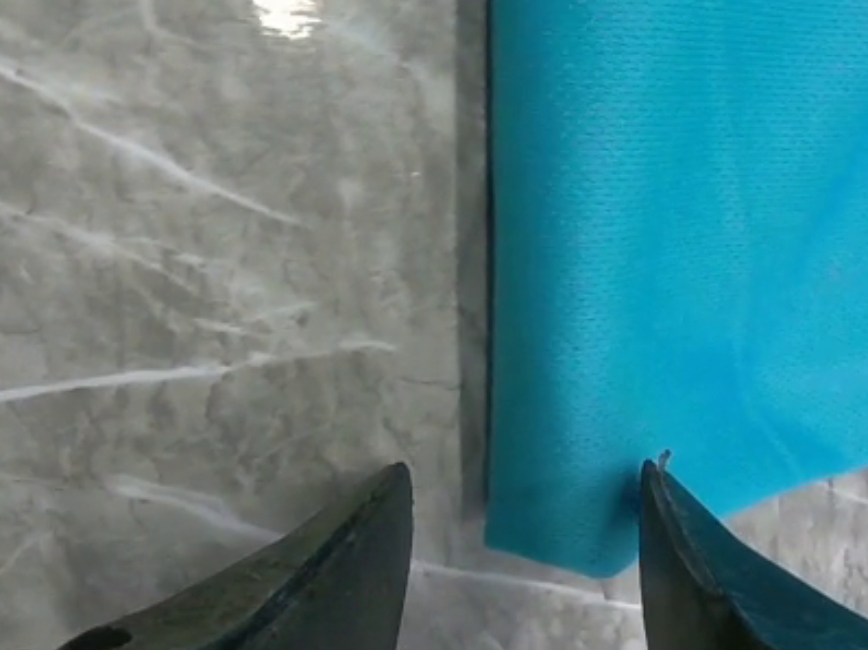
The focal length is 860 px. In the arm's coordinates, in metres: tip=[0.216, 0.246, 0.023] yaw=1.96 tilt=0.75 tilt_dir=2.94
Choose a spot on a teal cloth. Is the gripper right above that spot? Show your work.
Teal cloth: pixel (862, 145)
Where the gripper would land: (509, 479)
Error right in the image ≈ 0.078 m
Error up in the image ≈ 0.058 m
Image right, in the arm's axes = (cos(yaw), sin(yaw)) = (cos(1.96), sin(1.96)) = (-0.379, 0.925)
Image up, in the arm's axes = (-sin(yaw), cos(yaw)) = (-0.925, -0.379)
Move = error right × image right + error up × image up = 0.078 × (-0.379, 0.925) + 0.058 × (-0.925, -0.379) = (-0.083, 0.050) m
Goal = tip + move = (0.216, 0.246) + (-0.083, 0.050) = (0.133, 0.296) m
Distance to move = √((-0.083)² + 0.050²) = 0.097 m
Lined up (within 0.02 m)? 0.097 ≥ 0.02, so no
